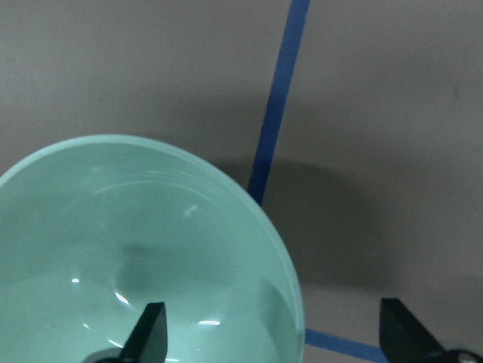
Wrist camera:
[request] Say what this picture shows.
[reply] A pale green, glossy bowl sits on a grey surface marked with blue lines, with dark gripper fingers at the bottom edge.
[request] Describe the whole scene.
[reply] A smooth, pale green bowl fills much of the left side of the view, cut off by the edge of the photo, with bright reflections inside it. It rests on a dull grey surface crossed by blue stripes, and a soft shadow falls to its right. Two dark gripper fingers poke in from the bottom of the frame.
[request] What's the z-distance of the green bowl at (136, 227) from the camera, in cm?
[reply] 20
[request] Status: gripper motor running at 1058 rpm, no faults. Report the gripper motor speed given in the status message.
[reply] 1058 rpm
